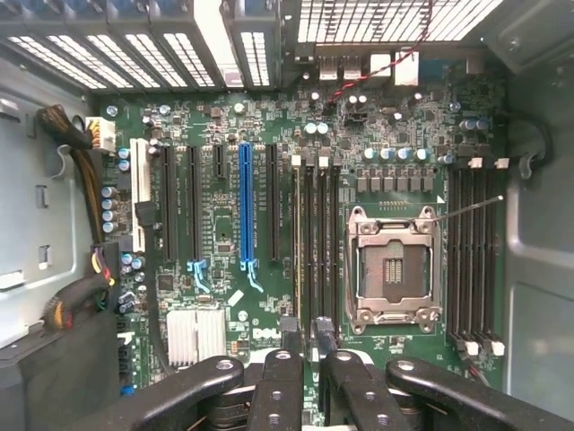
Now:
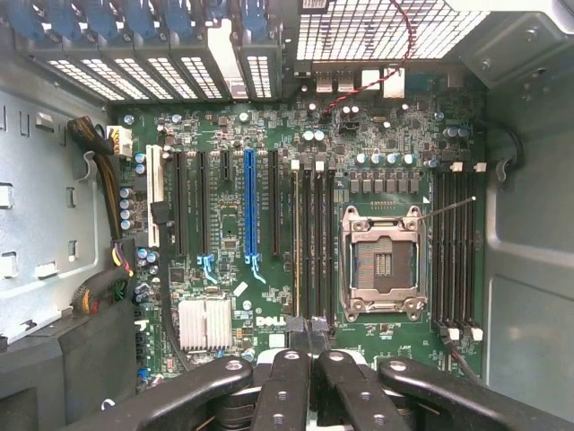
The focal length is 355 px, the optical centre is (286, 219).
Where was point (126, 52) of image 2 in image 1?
[98, 26]
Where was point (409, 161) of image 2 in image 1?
[422, 156]
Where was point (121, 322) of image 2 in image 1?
[101, 336]
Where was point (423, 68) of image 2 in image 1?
[440, 52]
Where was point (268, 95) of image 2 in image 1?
[266, 83]
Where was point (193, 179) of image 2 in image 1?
[183, 176]
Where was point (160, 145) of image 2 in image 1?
[146, 138]
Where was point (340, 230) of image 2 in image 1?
[345, 233]
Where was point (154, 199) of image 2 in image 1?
[139, 199]
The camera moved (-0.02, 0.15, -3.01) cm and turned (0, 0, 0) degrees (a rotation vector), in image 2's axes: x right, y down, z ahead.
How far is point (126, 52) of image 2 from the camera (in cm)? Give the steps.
Same point in image 1: (98, 26)
Lens distortion: small
Without the rotation = (98, 26) rotated by (0, 0, 0) degrees = (98, 26)
Disparity in x = 98 - 126 = -28 px
Pixels from centre = 98 - 286 = -188 px
Depth = (focal length · move right - pixels from centre · move ahead) / disparity = (355 · (-0.02) - (-188) · (-3.01)) / (-28) = (-7.1 - 565.88) / (-28) = -572.98 / (-28) = 20.5 cm
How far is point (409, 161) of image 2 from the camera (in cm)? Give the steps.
Same point in image 1: (422, 156)
Lens distortion: small
Without the rotation = (422, 156) rotated by (0, 0, 0) degrees = (422, 156)
Disparity in x = 422 - 409 = 13 px
Pixels from centre = 422 - 286 = 136 px
Depth = (focal length · move right - pixels from centre · move ahead) / disparity = (355 · (-0.02) - 136 · (-3.01)) / 13 = (-7.1 - (-409.36)) / 13 = 402.26 / 13 = 30.9 cm
